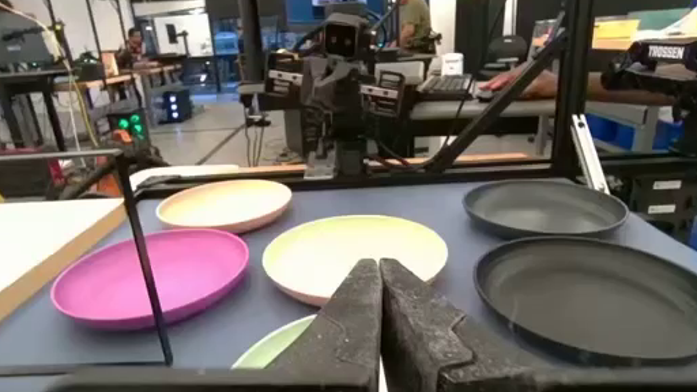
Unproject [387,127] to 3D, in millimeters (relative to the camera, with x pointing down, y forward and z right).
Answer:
(-168, 1093, 94)

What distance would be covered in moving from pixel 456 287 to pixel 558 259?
11.7 cm

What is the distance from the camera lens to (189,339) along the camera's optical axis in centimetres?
37.9

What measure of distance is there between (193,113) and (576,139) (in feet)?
17.257

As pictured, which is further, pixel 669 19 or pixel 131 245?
pixel 669 19

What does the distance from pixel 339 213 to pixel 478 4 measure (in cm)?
442.9

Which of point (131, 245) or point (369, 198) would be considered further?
point (369, 198)

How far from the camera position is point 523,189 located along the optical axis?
64.7 centimetres

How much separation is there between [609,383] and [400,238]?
49.4cm

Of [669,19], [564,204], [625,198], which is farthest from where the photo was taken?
[669,19]

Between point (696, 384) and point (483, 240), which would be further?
point (483, 240)

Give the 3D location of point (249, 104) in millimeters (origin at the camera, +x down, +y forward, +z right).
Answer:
(-241, 1160, -260)

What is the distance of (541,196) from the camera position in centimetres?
63.2

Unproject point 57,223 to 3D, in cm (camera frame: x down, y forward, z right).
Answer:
(1.6, 25.5, -17.2)

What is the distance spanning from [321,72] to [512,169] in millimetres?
392

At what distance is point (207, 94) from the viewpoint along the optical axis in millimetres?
5360

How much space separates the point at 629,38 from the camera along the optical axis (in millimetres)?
2116

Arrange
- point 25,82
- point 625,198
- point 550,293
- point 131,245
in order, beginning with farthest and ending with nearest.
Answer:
point 25,82 → point 625,198 → point 131,245 → point 550,293

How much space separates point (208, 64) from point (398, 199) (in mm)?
5150

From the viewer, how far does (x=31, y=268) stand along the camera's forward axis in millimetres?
203

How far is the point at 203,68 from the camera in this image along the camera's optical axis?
5.274 meters

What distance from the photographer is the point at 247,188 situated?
724 millimetres

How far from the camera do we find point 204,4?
506.5 centimetres
